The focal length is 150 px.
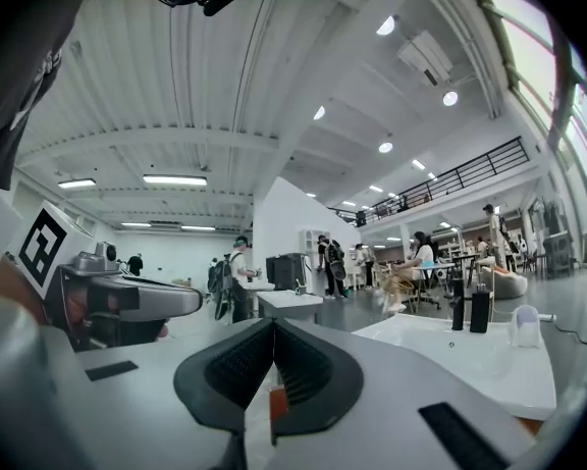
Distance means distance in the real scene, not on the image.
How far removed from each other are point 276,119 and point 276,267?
257.0 cm

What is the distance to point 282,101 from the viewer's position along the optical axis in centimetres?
148.6

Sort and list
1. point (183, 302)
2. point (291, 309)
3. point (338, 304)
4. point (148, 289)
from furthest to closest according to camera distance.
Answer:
point (338, 304)
point (291, 309)
point (183, 302)
point (148, 289)

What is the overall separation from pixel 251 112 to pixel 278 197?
2.902 metres

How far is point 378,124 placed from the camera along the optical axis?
4.674 m

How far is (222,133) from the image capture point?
5.735 feet

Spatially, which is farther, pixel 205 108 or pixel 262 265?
pixel 262 265

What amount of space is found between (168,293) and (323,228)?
501.5 centimetres

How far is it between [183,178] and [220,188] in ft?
3.593

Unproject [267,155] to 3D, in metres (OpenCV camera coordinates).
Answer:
(-0.405, -1.309, 2.355)

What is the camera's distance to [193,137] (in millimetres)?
1591

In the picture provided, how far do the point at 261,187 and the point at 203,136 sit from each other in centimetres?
152.6

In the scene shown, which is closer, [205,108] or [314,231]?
[205,108]

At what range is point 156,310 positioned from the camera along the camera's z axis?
0.094 metres

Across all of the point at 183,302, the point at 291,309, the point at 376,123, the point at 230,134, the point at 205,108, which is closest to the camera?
the point at 183,302

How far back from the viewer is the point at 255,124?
5.810 feet

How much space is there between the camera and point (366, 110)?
164.12 inches

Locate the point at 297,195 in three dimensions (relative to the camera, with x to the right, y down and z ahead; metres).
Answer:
(0.122, -1.266, 4.845)

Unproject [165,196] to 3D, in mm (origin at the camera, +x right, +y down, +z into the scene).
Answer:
(-2908, -938, 2811)

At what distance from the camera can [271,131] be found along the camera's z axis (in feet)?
6.280

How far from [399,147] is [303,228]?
532.0cm

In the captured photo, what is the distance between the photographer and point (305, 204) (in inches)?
192.86

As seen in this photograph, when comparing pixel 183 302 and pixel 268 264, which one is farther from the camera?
pixel 268 264
